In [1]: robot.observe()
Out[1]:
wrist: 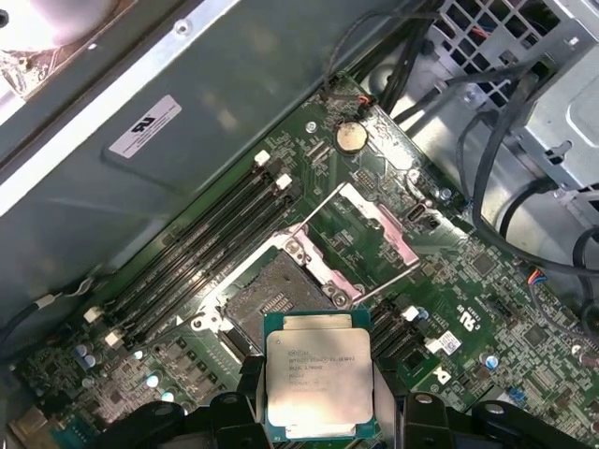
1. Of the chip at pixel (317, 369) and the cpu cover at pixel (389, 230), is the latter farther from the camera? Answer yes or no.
Yes.
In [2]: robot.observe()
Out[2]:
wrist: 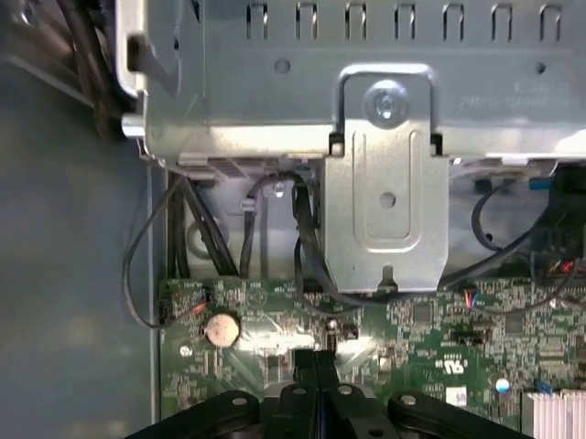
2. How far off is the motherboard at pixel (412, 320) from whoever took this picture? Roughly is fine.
225 millimetres.
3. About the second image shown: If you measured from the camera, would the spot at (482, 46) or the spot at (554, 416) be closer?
The spot at (482, 46).
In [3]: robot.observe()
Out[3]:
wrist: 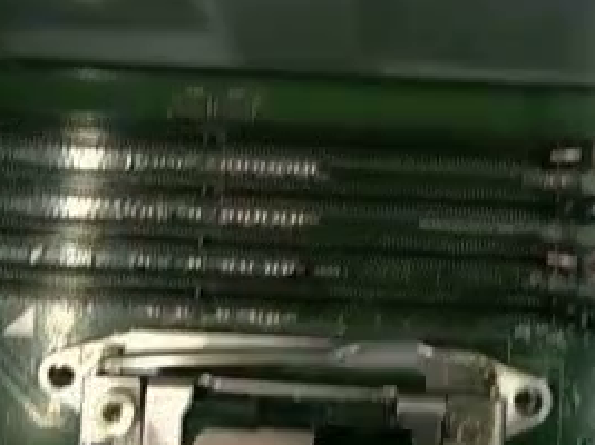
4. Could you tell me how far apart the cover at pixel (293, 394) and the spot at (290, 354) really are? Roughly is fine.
8 millimetres.
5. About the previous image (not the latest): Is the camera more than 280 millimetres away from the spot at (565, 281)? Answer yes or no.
No.
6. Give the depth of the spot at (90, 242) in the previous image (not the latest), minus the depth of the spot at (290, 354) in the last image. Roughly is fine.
-31 millimetres.
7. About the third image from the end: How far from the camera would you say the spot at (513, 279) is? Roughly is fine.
247 millimetres.
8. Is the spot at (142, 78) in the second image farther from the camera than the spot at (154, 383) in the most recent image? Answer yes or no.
No.
